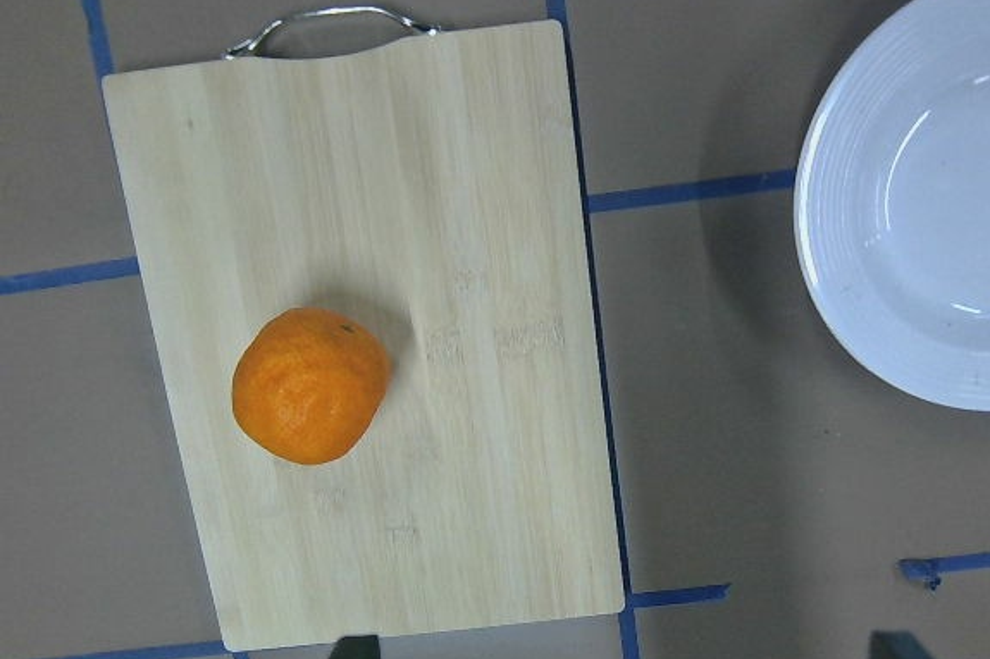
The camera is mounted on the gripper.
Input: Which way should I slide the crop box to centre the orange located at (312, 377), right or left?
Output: left
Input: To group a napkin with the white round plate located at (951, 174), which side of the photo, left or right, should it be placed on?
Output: right
